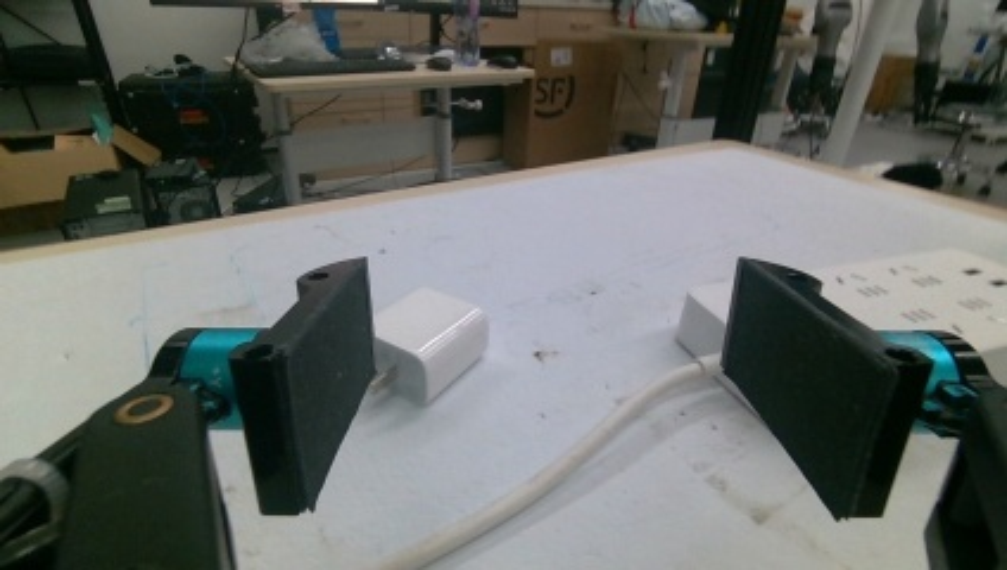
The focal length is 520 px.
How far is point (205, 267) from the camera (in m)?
0.34
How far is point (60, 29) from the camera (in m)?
2.31
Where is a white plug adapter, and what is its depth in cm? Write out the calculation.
Position in the image: (431, 328)
Edge pixels: (389, 374), (462, 302)
Size in pixels = sqrt((462 - 389)^2 + (374 - 302)^2) = 103 px
Real size ≈ 5.0 cm
Distance from the camera = focal length * real size / size in pixels = 520 * 5.0 / 103 = 25.2 cm
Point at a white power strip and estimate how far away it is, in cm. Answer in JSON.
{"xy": [939, 290], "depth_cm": 28.0}
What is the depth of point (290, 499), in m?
0.07
